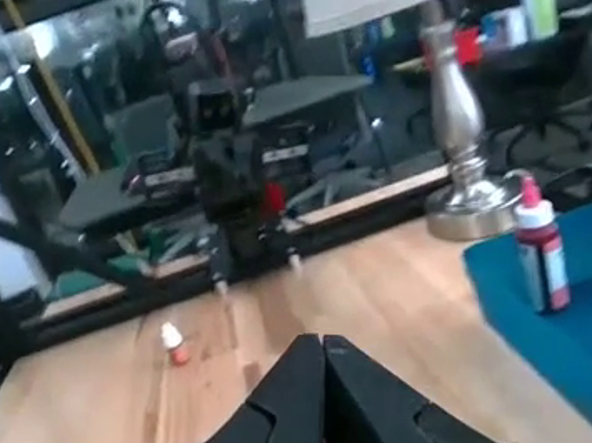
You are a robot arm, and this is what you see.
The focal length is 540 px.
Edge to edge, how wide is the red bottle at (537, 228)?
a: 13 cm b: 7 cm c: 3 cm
c
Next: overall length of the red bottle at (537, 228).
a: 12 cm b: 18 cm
a
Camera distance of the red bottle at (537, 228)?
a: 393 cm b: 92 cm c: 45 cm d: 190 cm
c
